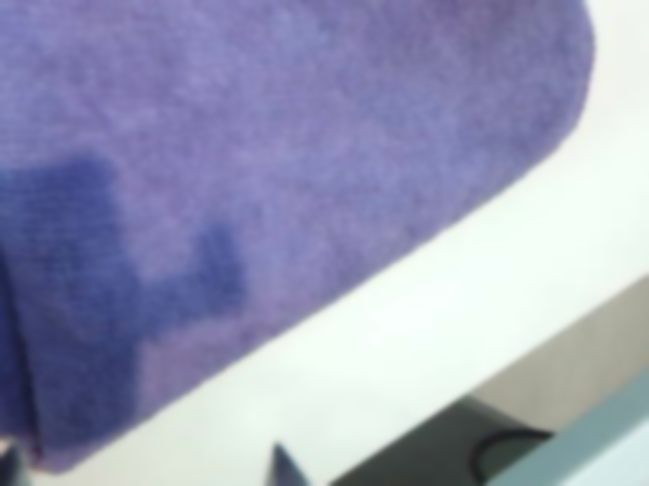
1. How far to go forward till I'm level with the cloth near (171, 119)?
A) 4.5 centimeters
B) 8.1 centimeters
B) 8.1 centimeters
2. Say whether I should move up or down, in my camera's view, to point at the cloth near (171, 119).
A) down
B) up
B) up
